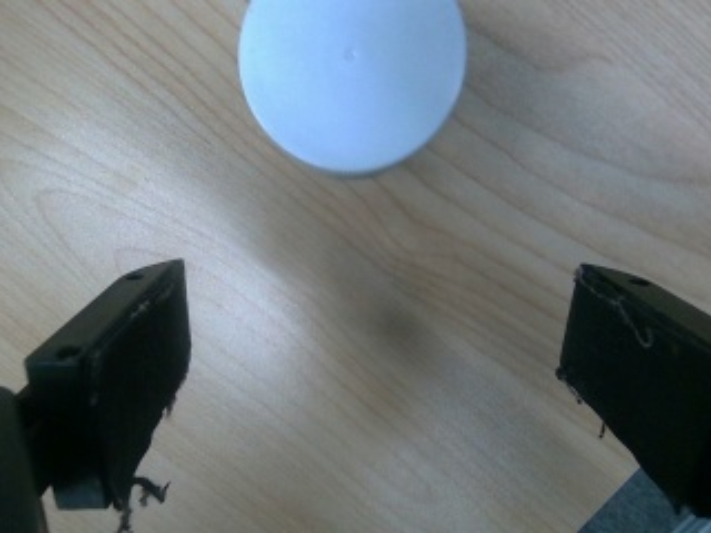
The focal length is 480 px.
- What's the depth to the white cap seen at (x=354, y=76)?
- Maybe 8.5 centimetres.
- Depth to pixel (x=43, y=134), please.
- Its depth is about 13.8 centimetres.
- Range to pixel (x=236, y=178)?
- Roughly 14.0 centimetres.
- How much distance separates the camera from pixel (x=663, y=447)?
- Close to 7.4 centimetres.
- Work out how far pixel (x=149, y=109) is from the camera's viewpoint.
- 13.7 centimetres from the camera.
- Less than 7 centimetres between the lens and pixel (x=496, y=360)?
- No
